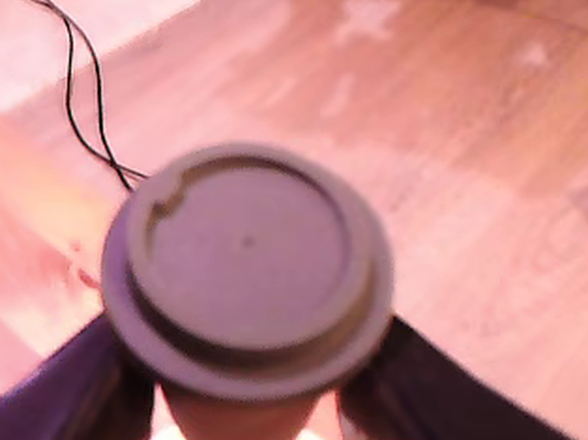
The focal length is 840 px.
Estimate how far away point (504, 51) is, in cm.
174.8
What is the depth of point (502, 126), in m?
1.576
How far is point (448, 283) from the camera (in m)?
1.294
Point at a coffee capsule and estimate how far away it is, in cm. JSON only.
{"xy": [248, 274], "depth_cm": 9.8}
